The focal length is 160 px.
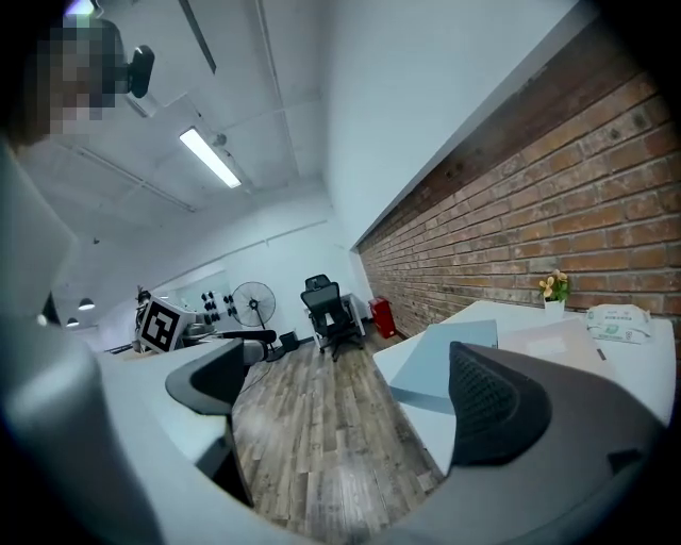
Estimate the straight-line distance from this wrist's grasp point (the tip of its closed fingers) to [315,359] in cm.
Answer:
249.6

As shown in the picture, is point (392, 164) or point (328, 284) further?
point (328, 284)

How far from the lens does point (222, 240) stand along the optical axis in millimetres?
2910

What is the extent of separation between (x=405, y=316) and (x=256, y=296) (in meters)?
2.611

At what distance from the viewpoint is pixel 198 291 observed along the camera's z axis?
2.855 metres

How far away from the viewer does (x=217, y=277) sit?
2904 millimetres

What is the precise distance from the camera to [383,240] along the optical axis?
1667 mm

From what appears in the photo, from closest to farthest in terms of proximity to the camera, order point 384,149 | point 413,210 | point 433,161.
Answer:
1. point 433,161
2. point 384,149
3. point 413,210

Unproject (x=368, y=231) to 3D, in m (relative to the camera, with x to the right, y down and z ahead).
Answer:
(0.311, -0.404, 1.764)

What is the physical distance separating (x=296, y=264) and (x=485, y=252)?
9.362 feet

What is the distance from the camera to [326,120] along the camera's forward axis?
1.513 meters

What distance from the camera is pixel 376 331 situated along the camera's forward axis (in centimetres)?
249.9

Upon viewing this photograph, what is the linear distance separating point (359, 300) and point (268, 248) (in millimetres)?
2022

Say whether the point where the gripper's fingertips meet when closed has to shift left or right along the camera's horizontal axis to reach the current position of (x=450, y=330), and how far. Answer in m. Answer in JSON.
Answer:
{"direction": "right", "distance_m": 0.374}

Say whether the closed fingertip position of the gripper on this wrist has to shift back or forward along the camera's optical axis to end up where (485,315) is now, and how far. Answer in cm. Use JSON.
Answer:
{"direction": "forward", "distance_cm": 41.5}

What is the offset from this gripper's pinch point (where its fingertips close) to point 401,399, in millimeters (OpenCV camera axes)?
(158, 277, 213)

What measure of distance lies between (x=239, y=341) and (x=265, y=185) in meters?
3.692

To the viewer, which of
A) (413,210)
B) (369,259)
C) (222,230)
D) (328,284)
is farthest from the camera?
(222,230)

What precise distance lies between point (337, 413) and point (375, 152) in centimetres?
200.6

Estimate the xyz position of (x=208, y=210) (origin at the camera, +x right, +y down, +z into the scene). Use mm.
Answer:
(-2990, -1286, 2893)

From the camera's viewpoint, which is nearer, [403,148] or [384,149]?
[403,148]

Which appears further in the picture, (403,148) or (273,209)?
(273,209)

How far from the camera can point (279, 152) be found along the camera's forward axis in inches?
88.23

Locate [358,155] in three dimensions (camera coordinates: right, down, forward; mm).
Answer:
(142, -928, 1177)

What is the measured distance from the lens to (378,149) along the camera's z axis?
87.2 cm

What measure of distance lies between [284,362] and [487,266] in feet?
9.344

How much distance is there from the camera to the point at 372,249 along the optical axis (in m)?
2.123
